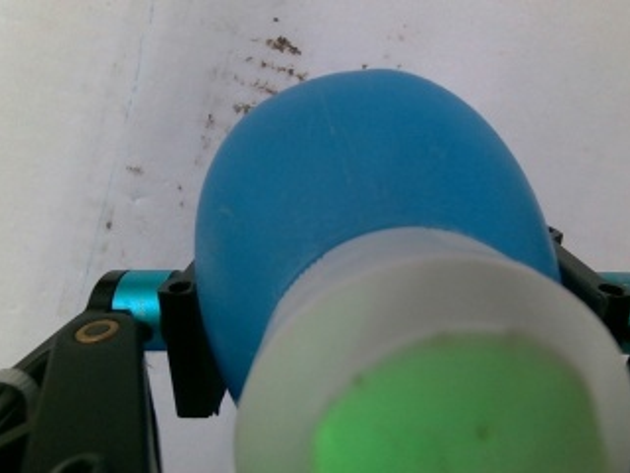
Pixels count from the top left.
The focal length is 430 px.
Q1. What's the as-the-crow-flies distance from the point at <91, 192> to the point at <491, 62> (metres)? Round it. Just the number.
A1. 0.21

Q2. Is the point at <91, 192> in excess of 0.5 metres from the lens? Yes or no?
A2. no

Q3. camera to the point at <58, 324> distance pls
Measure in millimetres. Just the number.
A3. 232

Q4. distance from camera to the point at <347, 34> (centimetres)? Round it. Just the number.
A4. 20

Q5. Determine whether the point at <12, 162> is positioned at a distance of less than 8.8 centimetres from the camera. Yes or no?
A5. no

